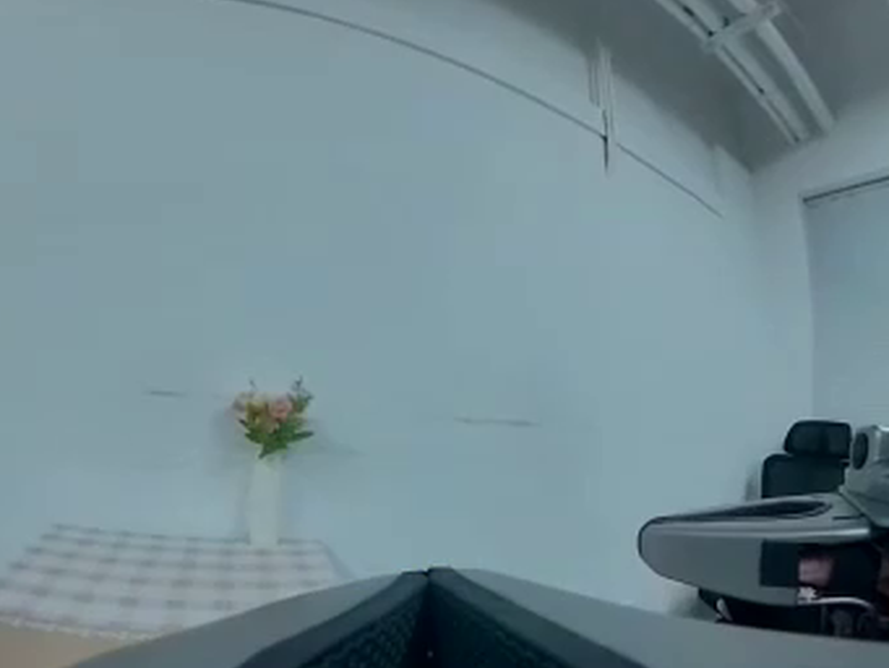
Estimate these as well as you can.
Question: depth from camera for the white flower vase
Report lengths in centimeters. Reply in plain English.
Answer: The distance from the camera to the white flower vase is 77.8 centimetres.

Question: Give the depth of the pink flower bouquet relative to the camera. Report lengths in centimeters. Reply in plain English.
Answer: Seen from the camera, the pink flower bouquet lies at a depth of 73.6 centimetres.

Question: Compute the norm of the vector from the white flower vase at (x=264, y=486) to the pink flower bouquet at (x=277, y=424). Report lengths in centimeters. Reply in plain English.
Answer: Straight-line distance, the white flower vase at (x=264, y=486) to the pink flower bouquet at (x=277, y=424): 15.3 centimetres.

